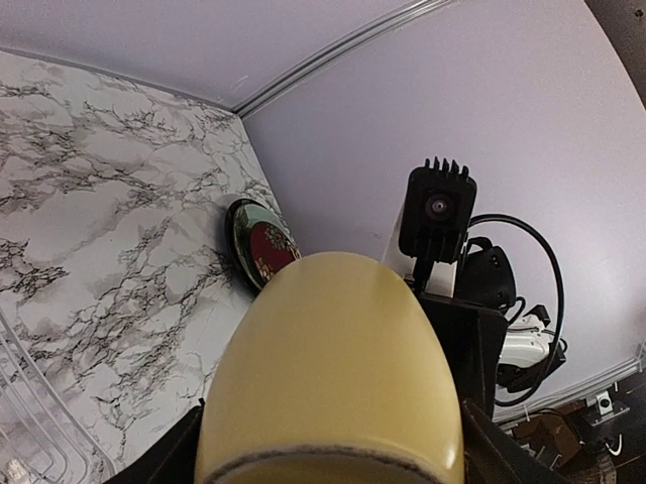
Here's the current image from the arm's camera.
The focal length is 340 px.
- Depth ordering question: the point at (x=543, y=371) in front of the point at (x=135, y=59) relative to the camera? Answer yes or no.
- Yes.
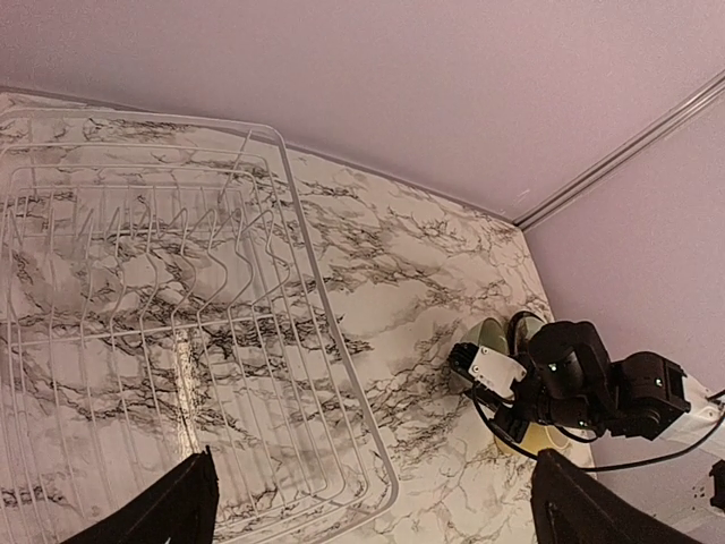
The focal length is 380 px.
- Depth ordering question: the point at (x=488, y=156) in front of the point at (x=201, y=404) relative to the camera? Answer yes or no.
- No.
